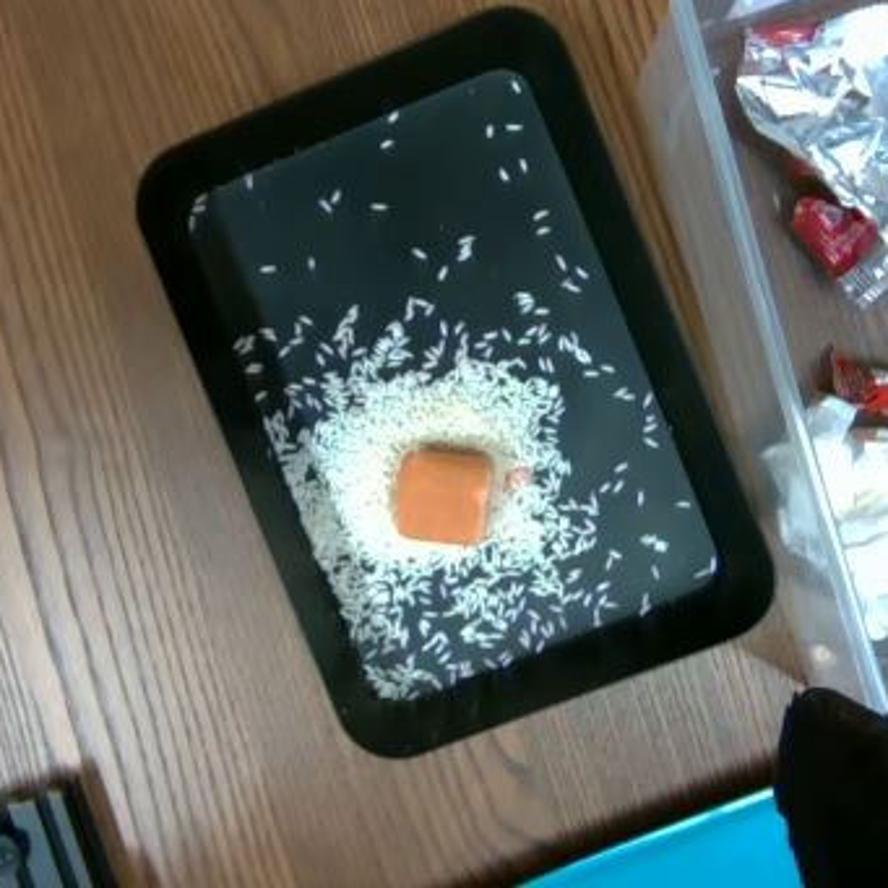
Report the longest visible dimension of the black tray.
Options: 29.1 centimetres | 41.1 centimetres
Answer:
29.1 centimetres
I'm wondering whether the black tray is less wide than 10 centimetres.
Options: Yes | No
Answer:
No
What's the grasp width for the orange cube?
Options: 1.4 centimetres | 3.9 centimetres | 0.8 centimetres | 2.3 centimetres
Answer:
3.9 centimetres
